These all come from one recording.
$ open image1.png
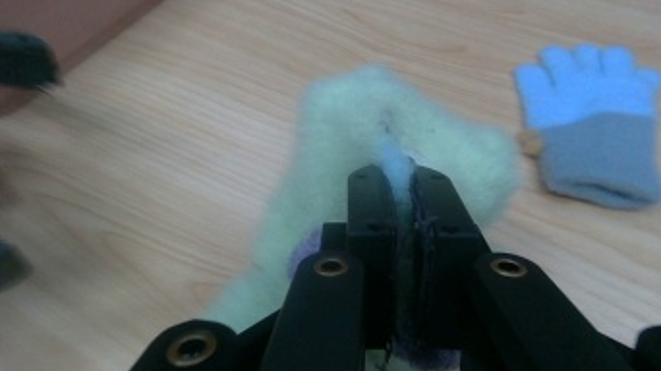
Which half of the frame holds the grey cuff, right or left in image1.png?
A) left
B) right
B)
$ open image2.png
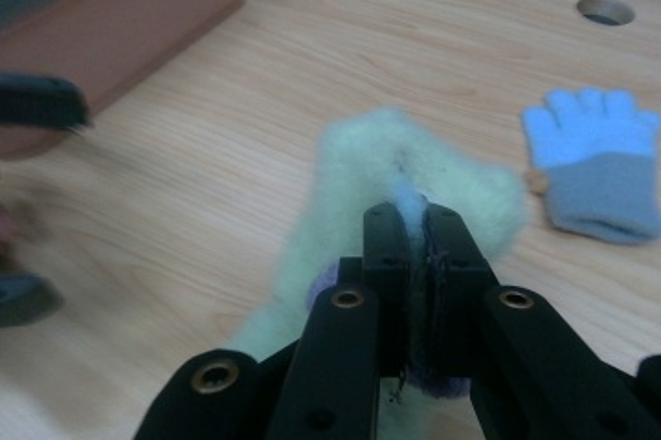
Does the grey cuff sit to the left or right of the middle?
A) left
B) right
B)
